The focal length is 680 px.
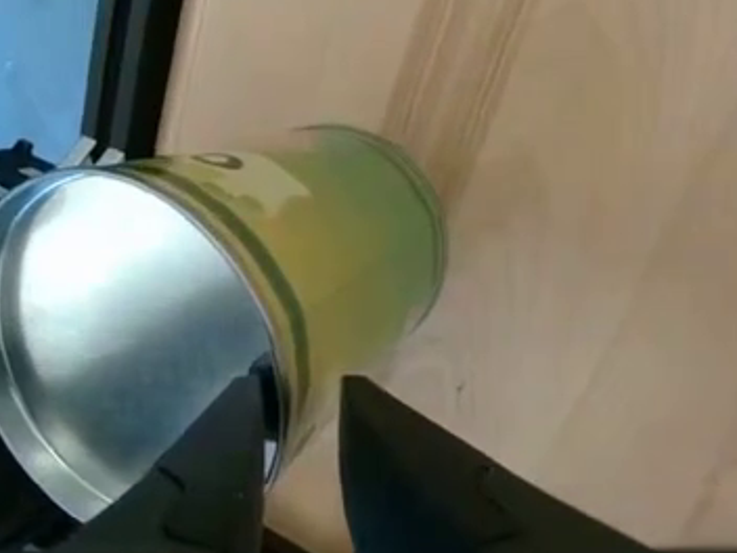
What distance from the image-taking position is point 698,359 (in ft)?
0.535

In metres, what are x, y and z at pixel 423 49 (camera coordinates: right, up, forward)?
(0.012, 0.052, 0.162)

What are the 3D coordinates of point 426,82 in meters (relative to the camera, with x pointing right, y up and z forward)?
(0.013, 0.045, 0.164)

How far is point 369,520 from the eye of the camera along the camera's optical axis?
0.094 meters

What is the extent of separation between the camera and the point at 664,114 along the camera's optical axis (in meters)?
0.152

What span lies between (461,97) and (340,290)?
0.215 feet

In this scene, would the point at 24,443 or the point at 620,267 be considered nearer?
the point at 24,443

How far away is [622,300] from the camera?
0.539 ft

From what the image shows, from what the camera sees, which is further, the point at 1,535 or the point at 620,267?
the point at 1,535

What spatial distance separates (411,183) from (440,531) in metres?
0.100

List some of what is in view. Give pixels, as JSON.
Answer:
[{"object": "green can", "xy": [212, 336]}]

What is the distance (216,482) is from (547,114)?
12.0 cm

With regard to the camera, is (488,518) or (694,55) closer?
(488,518)

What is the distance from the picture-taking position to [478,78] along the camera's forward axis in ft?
0.525

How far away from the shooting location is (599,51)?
0.152 meters

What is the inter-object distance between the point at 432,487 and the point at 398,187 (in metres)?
0.091

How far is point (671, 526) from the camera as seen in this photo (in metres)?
0.176

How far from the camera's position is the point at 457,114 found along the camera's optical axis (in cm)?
16.4
